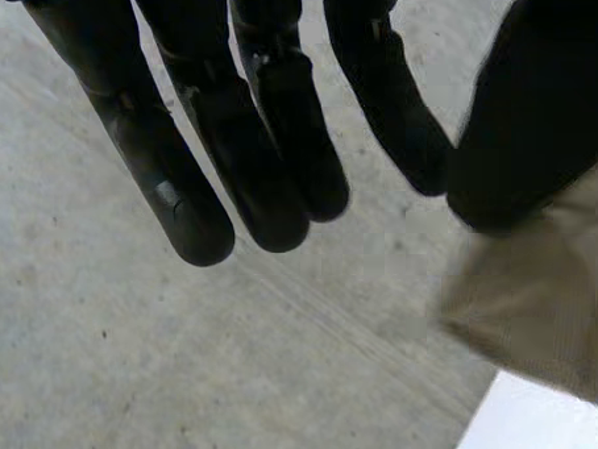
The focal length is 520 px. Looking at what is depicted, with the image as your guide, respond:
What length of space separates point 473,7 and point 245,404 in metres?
0.55

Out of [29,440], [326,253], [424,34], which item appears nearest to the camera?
[29,440]

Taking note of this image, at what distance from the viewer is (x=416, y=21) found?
0.63 meters

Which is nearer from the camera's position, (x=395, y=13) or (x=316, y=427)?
(x=316, y=427)

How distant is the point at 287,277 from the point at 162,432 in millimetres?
175

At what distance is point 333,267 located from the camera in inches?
19.96

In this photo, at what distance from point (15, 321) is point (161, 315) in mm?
120

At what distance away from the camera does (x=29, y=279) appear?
0.47 metres

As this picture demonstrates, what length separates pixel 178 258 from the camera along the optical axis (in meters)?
0.49

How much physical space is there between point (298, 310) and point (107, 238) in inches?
7.39

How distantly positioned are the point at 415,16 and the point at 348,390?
449mm

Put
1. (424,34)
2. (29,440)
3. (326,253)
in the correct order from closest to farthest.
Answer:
(29,440) < (326,253) < (424,34)

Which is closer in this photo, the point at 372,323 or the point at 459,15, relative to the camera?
the point at 372,323

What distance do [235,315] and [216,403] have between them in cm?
8.0

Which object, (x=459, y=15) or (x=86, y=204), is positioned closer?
(x=86, y=204)

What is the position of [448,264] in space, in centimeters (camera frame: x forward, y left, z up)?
(52.4, -15.5, -4.1)

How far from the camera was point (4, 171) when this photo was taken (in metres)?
0.50

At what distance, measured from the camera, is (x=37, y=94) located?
0.54 metres

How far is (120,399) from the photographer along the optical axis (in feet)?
1.45

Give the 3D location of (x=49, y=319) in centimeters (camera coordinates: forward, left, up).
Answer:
(46.0, 21.5, -8.3)

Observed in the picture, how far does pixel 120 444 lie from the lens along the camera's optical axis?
430mm

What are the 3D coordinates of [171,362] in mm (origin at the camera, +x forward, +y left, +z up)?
(458, 111, -122)

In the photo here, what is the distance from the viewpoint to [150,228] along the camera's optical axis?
1.640 ft
